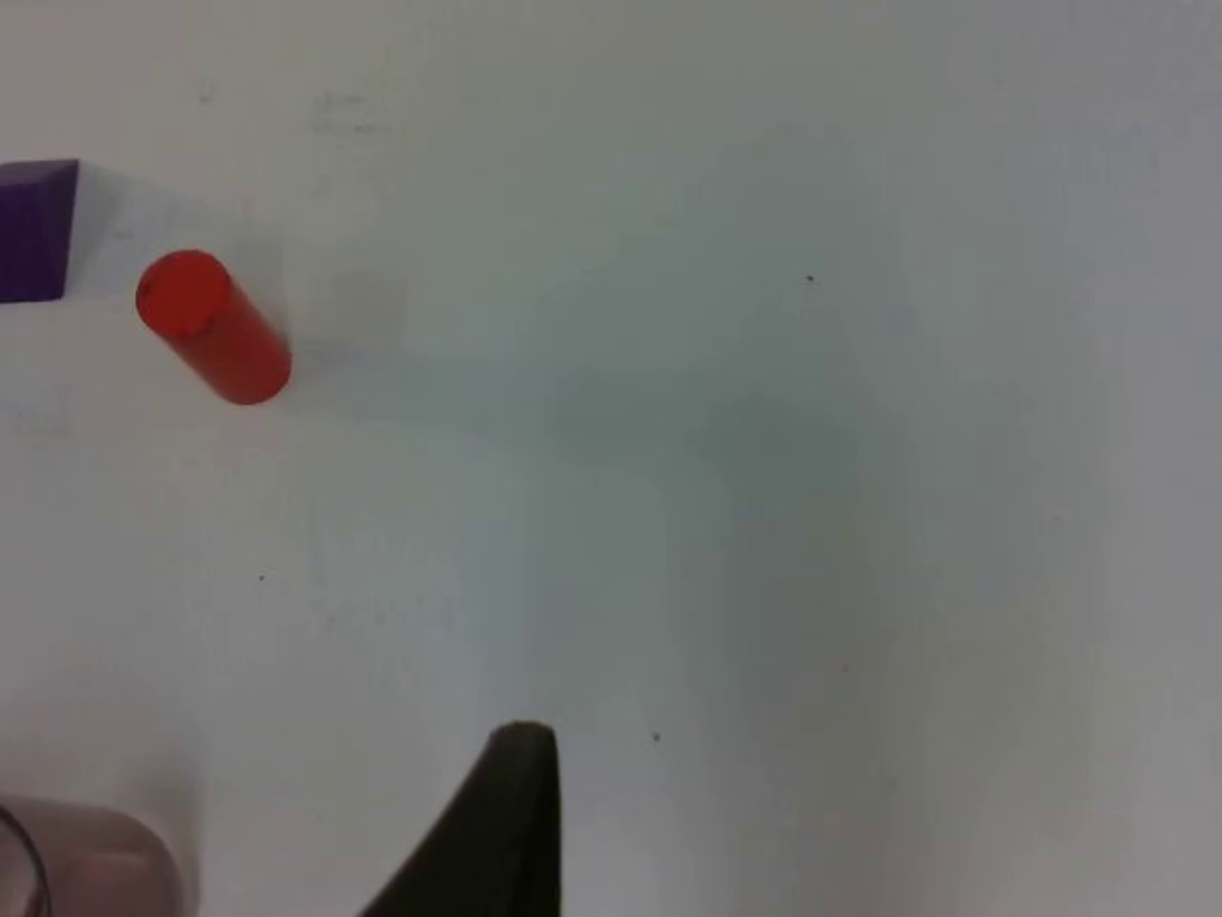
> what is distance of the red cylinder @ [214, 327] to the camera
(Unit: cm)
35.7 centimetres
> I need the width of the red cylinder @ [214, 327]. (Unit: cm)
2.8 centimetres
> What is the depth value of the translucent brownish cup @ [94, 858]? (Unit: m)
0.297 metres
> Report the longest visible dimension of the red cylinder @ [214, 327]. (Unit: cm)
6.2 centimetres
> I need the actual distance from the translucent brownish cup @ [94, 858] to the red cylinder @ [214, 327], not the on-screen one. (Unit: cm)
15.5 centimetres
